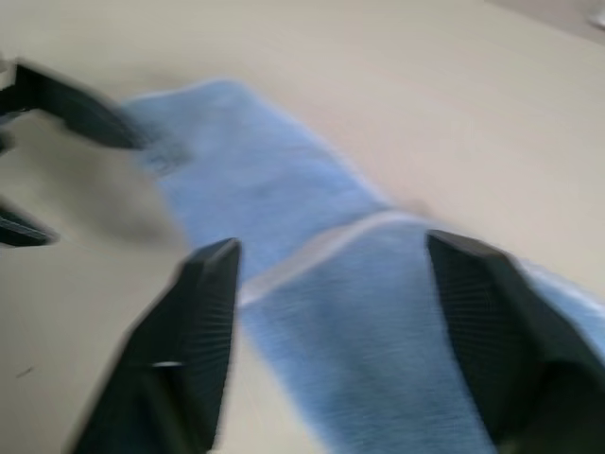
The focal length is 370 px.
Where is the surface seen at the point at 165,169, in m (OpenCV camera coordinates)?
(-0.087, -0.038, 0.247)

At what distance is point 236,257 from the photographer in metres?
0.100

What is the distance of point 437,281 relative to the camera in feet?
0.322

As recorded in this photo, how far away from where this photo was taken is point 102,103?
19.6 centimetres

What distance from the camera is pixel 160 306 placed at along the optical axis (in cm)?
6.9

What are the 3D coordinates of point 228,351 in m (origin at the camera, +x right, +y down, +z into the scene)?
(-0.015, 0.027, 0.081)

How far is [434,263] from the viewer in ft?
0.329

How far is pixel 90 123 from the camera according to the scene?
0.195 metres

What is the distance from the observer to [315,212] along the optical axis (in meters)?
0.217

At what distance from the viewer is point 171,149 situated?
258 millimetres

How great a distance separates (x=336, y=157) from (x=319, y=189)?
1.33 inches

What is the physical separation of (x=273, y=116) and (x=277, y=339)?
17.4 centimetres

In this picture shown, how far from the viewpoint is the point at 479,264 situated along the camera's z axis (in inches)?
2.98

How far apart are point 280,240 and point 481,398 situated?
0.475 feet

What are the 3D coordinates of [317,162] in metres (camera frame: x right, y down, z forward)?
(0.013, -0.042, 0.246)

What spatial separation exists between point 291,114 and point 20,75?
0.547 ft
